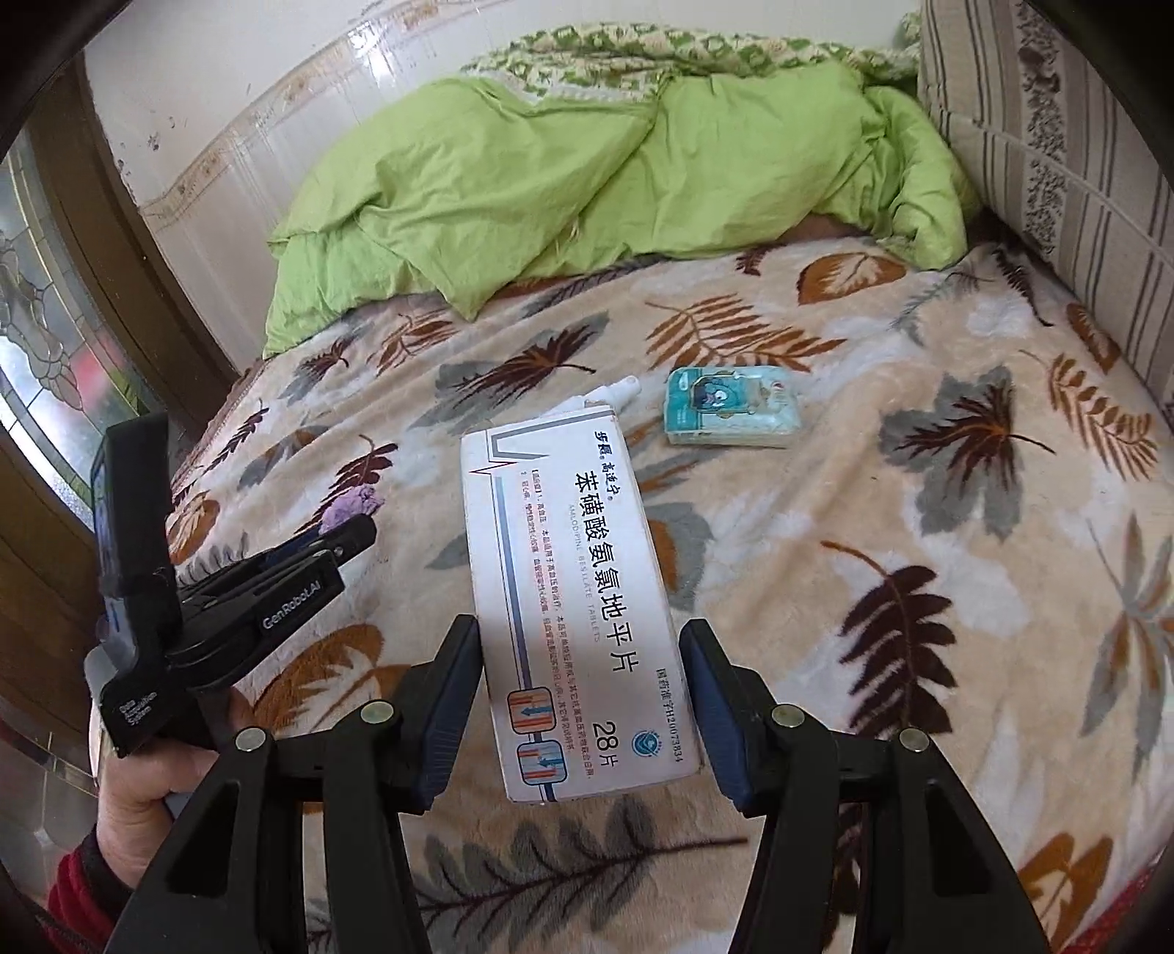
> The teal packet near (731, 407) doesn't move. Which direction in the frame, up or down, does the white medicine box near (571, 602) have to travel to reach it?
up
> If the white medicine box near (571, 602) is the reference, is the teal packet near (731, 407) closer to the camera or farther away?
farther
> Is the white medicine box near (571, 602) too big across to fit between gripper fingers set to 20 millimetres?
yes
